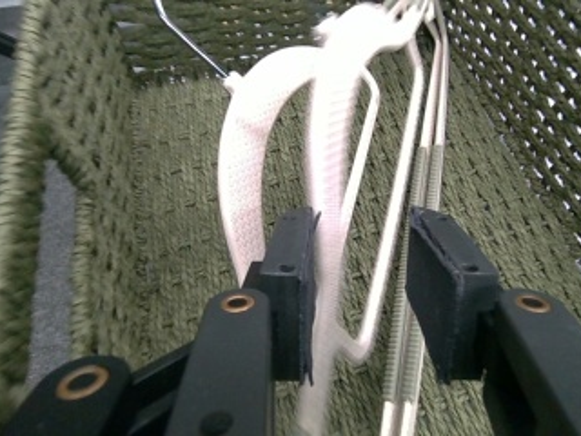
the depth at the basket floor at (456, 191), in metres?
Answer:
0.246 metres
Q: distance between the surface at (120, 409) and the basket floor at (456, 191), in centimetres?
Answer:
23.4 centimetres
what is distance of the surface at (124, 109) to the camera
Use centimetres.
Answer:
25.6 centimetres
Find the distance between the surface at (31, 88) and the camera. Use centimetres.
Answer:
13.7 centimetres
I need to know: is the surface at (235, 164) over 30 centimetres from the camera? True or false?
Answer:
False
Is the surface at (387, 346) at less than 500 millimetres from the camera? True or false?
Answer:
True
